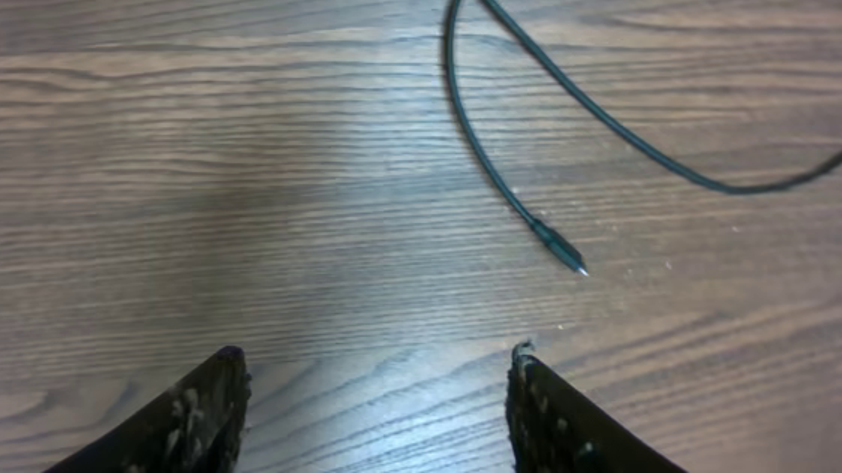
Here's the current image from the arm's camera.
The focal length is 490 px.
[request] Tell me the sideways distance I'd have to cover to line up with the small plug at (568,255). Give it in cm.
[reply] right by 9.4
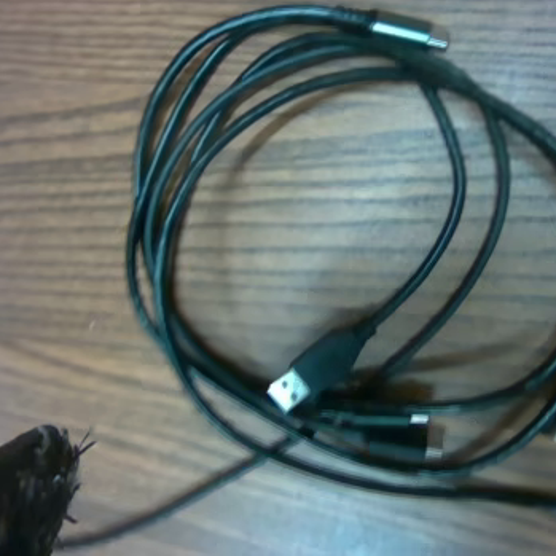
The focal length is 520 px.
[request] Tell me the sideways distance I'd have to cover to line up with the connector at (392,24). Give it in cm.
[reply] right by 1.9
